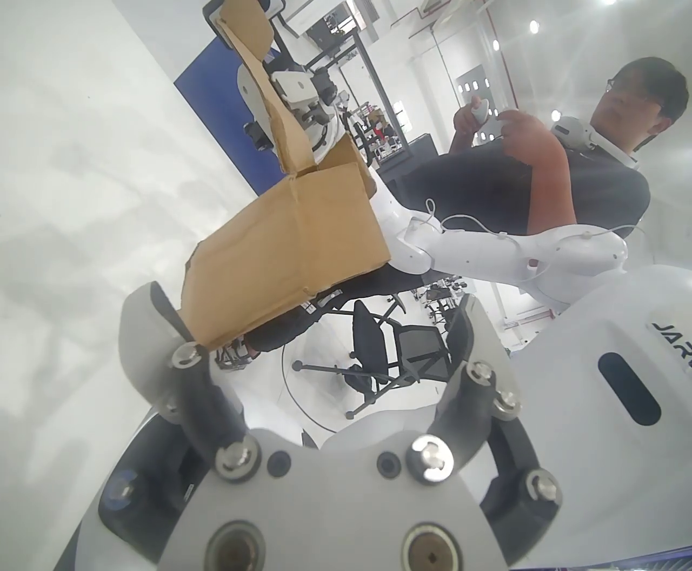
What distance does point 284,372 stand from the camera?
1.494 metres

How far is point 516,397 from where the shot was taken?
0.269 ft

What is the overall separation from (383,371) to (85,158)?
5.521 feet

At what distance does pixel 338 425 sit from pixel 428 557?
6.146 feet

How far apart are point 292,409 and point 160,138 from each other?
4.511 feet

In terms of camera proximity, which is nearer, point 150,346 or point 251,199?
point 150,346

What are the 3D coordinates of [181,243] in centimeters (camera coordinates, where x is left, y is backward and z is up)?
(23.5, -38.7, 6.4)

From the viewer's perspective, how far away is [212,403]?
0.230 feet

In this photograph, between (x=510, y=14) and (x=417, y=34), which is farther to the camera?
(x=417, y=34)

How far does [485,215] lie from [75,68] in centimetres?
82.8

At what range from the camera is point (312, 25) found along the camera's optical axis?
5363mm

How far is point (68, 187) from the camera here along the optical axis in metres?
0.276

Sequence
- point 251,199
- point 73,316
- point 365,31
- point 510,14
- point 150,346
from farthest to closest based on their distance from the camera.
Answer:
point 365,31
point 510,14
point 251,199
point 73,316
point 150,346

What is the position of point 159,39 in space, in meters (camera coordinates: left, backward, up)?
(1.216, -1.615, 1.693)

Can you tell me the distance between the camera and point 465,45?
18.668ft

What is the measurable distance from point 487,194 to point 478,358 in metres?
0.686

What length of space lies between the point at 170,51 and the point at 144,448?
2.591 meters

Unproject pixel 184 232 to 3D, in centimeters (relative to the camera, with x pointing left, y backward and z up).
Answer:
(23.7, -39.8, 8.3)

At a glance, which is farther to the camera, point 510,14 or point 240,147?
point 510,14

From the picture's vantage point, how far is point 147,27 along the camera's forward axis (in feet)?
5.078

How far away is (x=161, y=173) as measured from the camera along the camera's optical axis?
1.319ft

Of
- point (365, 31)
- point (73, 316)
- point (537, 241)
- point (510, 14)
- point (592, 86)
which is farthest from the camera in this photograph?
point (365, 31)

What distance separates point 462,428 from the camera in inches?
2.73
